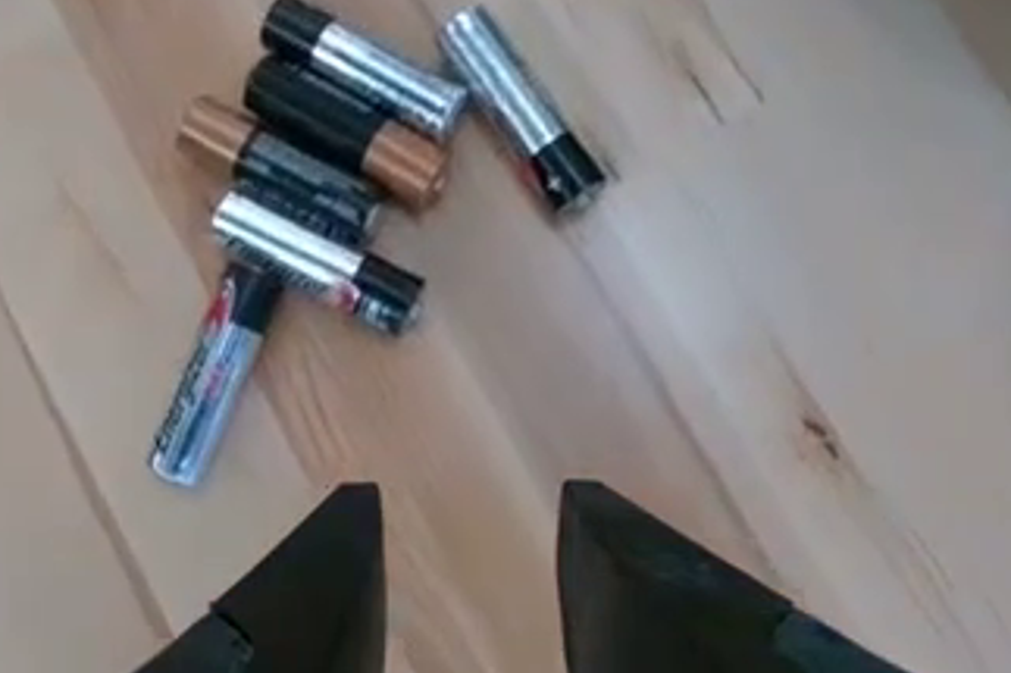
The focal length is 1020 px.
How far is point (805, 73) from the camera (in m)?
0.226
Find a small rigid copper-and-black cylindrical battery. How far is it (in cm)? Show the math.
Position in the image: (308, 111)
Edges: (248, 77), (443, 183)
Apparent span = √((443 - 248)² + (183 - 77)²) = 222 px
Actual span ≈ 5.0 cm
Depth = focal length · actual span / apparent span = 1020 · 5.0 / 222 = 23.0 cm
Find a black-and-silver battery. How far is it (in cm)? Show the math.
Position in the image: (564, 173)
Edges: (452, 21), (588, 205)
Apparent span = √((588 - 452)² + (205 - 21)²) = 229 px
Actual span ≈ 5.1 cm
Depth = focal length · actual span / apparent span = 1020 · 5.1 / 229 = 22.7 cm
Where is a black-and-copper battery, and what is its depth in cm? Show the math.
Position in the image: (323, 195)
Edges: (183, 121), (374, 223)
Apparent span = √((374 - 183)² + (223 - 121)²) = 217 px
Actual span ≈ 5.0 cm
Depth = focal length · actual span / apparent span = 1020 · 5.0 / 217 = 23.5 cm
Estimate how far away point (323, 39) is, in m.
0.225
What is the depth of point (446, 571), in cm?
22.3
